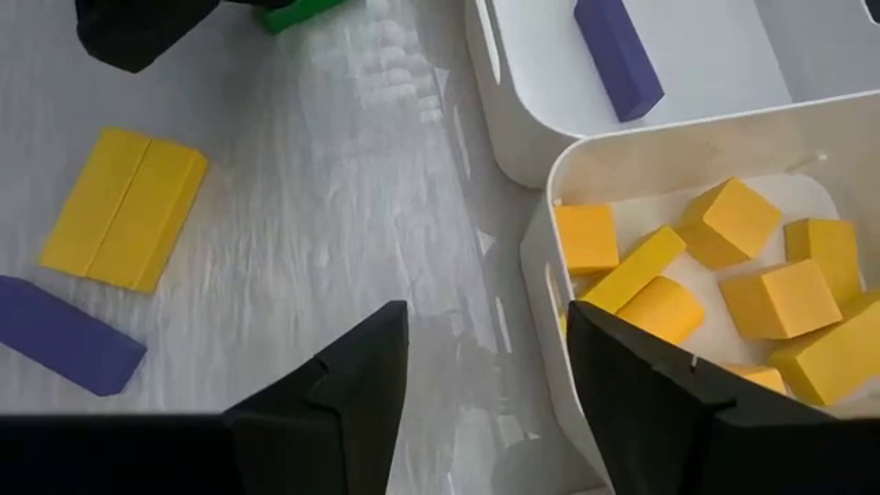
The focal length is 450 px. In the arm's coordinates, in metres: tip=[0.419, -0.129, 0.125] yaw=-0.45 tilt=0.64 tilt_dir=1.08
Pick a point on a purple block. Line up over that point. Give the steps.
Purple block: at (72, 343)
Spot straight below the gripper: (449, 350)
Error right in the image: about -0.179 m
Error up in the image: about 0.000 m
Image right, in the arm's axes = (cos(yaw), sin(yaw)) = (cos(-0.45), sin(-0.45)) = (0.900, -0.435)
Image up, in the arm's axes = (-sin(yaw), cos(yaw)) = (0.435, 0.900)
Move = error right * image right + error up * image up = -0.179 * (0.900, -0.435) + 0.000 * (0.435, 0.900) = (-0.161, 0.078) m
Goal = tip + move = (0.419, -0.129) + (-0.161, 0.078) = (0.258, -0.051) m
Distance to move = sqrt((-0.161)^2 + 0.078^2) = 0.179 m
Lined up to begin with (within 0.02 m)? 0.179 >= 0.02, so no
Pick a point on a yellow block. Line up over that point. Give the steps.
Yellow block: at (732, 219)
Spot straight below the gripper: (449, 350)
Error right in the image: about 0.132 m
Error up in the image: about 0.059 m
Image right, in the arm's axes = (cos(yaw), sin(yaw)) = (cos(-0.45), sin(-0.45)) = (0.900, -0.435)
Image up, in the arm's axes = (-sin(yaw), cos(yaw)) = (0.435, 0.900)
Move = error right * image right + error up * image up = 0.132 * (0.900, -0.435) + 0.059 * (0.435, 0.900) = (0.144, -0.004) m
Goal = tip + move = (0.419, -0.129) + (0.144, -0.004) = (0.563, -0.133) m
Distance to move = sqrt(0.144^2 + (-0.004)^2) = 0.144 m
Lined up to begin with (within 0.02 m)? 0.144 >= 0.02, so no
